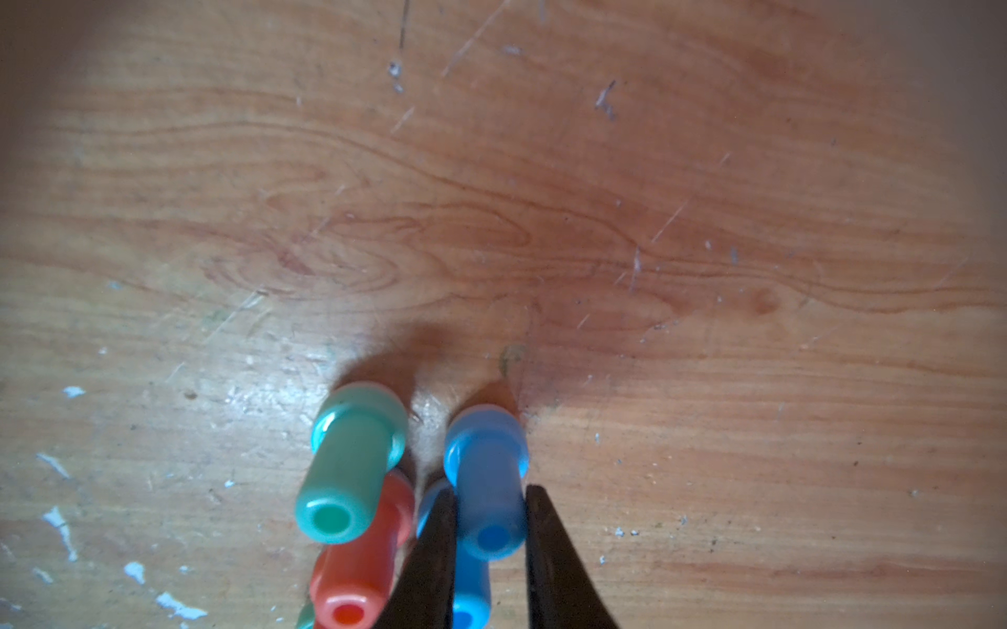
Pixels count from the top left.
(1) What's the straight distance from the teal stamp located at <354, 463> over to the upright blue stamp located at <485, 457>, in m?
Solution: 0.033 m
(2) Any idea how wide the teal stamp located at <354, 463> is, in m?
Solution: 0.019 m
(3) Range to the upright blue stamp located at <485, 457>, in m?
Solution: 0.095 m
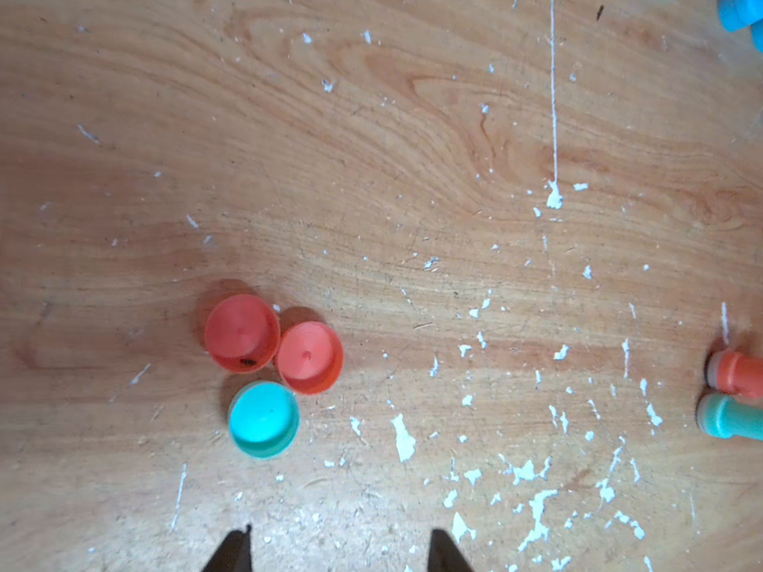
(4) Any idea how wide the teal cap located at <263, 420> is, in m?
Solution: 0.027 m
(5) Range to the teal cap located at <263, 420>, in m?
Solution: 0.153 m
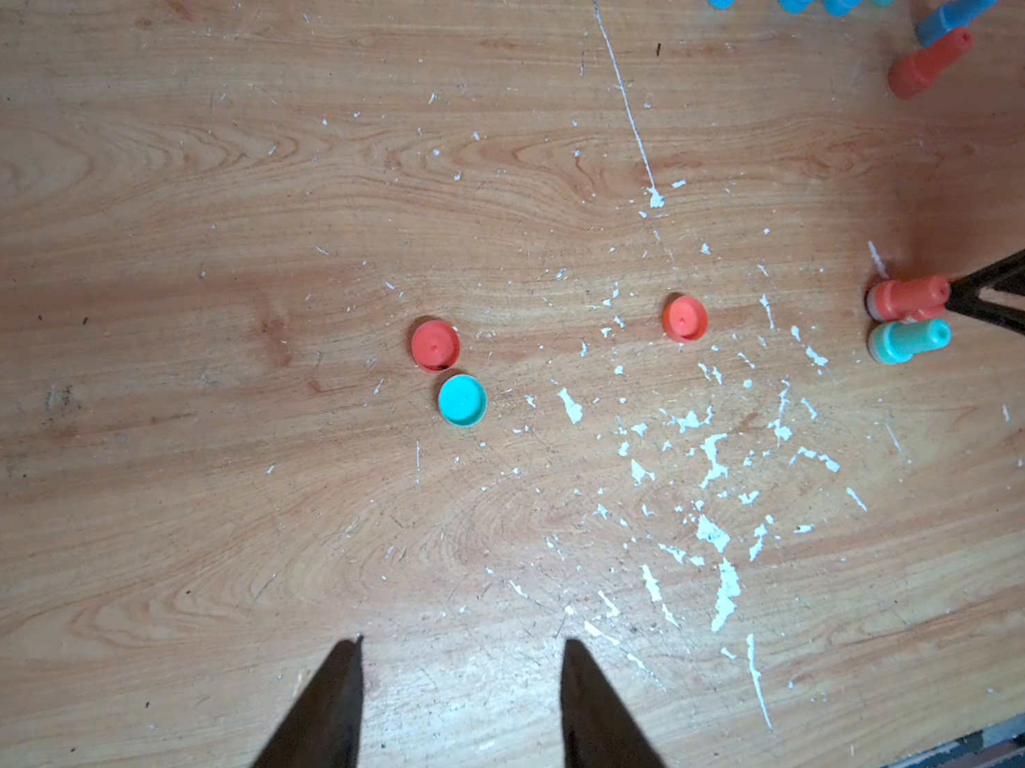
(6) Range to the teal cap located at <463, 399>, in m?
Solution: 0.252 m
